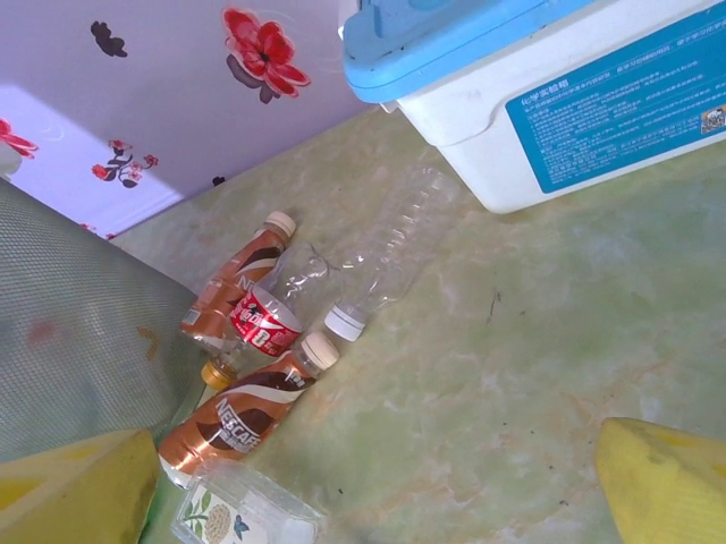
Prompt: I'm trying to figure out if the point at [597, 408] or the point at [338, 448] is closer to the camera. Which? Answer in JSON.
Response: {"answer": "point at [597, 408]"}

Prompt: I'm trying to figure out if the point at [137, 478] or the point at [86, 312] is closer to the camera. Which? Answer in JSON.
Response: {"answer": "point at [137, 478]"}

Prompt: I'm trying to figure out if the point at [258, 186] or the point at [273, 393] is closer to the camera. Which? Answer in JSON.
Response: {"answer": "point at [273, 393]"}

